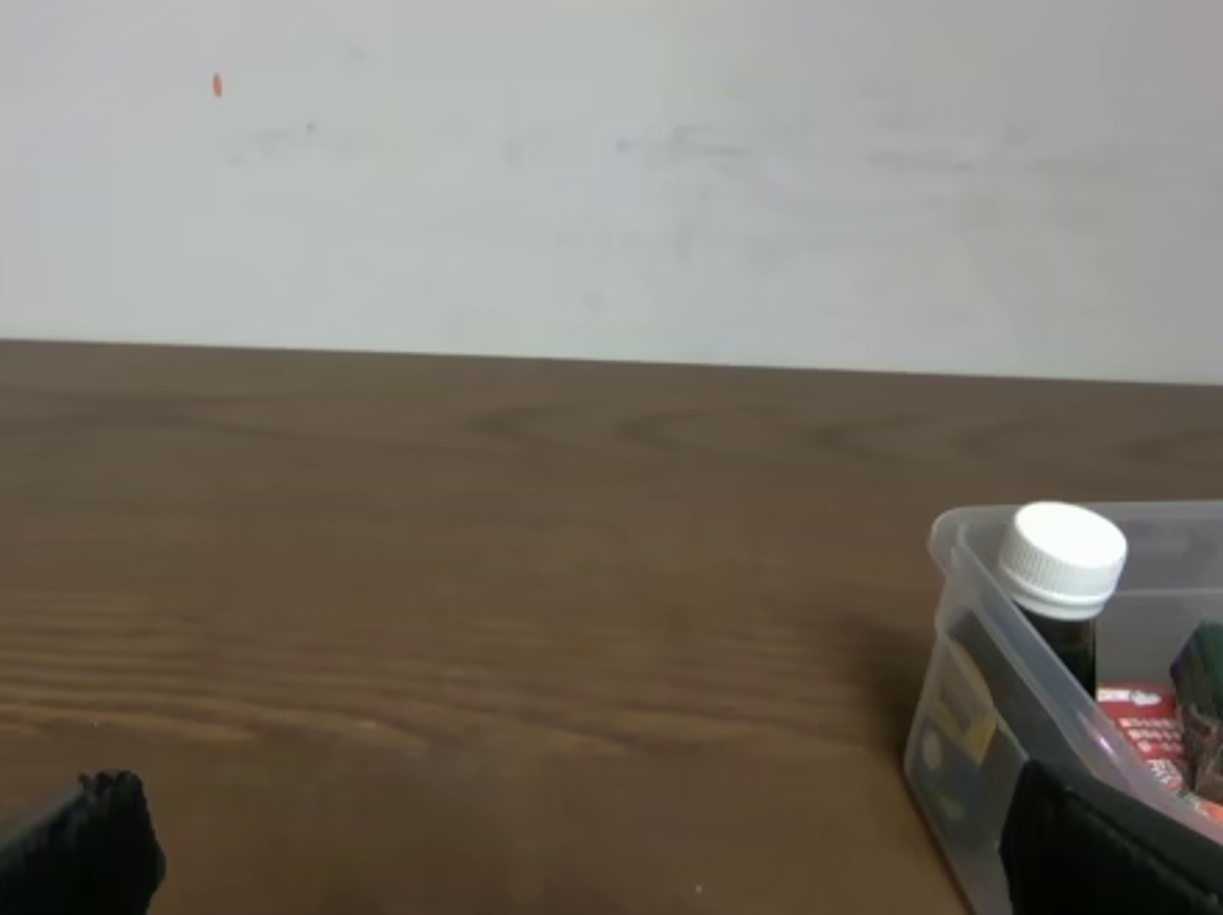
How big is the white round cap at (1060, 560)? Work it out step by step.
Real size ≈ 3.2 cm
Edge pixels: (1042, 615), (1078, 507)
Apparent size = √((1078 − 1042)² + (615 − 507)²) = 114 px
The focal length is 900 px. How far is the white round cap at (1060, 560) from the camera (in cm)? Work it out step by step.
Distance = focal length × real size / apparent size = 900 × 3.2 / 114 = 25.3 cm
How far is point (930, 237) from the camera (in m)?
0.579
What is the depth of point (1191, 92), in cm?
53.4
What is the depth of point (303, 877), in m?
0.274
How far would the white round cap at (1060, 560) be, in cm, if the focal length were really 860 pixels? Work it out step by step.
Distance = focal length × real size / apparent size = 860 × 3.2 / 114 = 24.1 cm
